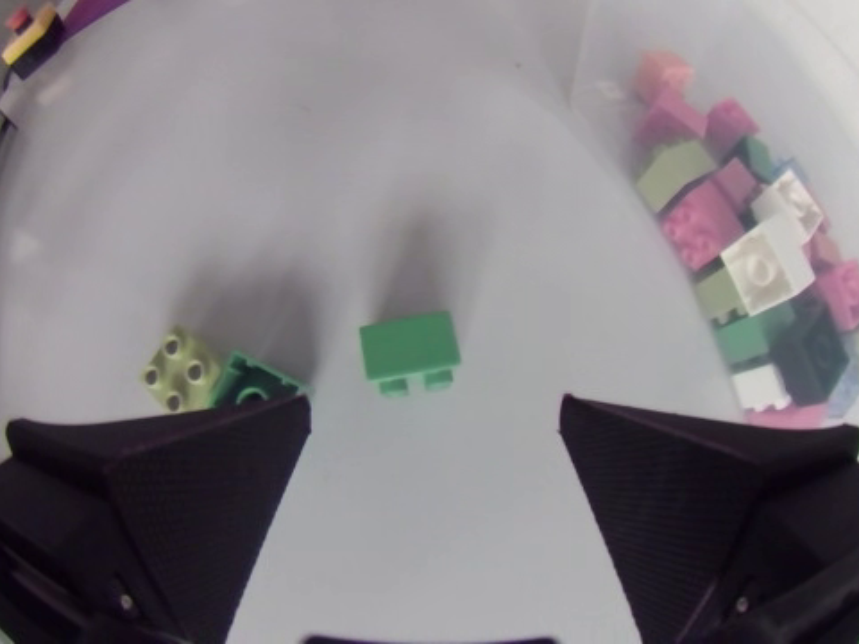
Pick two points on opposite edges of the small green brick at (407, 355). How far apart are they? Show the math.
Actual size: about 3.1 cm
Opposite edges: (366, 363), (458, 347)
Size in the image = sqrt((458 - 366)^2 + (363 - 347)^2) = 93 px
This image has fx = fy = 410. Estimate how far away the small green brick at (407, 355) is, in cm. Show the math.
Depth = focal length * actual size / size in the image = 410 * 3.1 / 93 = 13.7 cm
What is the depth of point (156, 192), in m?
0.18
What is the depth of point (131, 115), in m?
0.20
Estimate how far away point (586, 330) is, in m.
0.17
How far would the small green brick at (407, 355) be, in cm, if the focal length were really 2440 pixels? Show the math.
Depth = focal length * actual size / size in the image = 2440 * 3.1 / 93 = 81.3 cm
